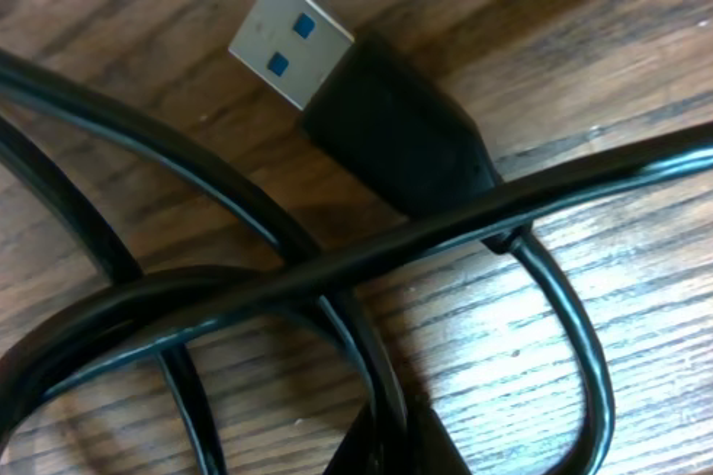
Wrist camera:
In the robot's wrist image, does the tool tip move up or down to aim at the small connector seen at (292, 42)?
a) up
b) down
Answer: a
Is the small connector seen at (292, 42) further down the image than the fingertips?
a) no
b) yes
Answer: a
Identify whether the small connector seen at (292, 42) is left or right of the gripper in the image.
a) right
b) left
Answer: b
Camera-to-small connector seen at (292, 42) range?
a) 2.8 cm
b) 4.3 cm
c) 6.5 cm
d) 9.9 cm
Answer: c
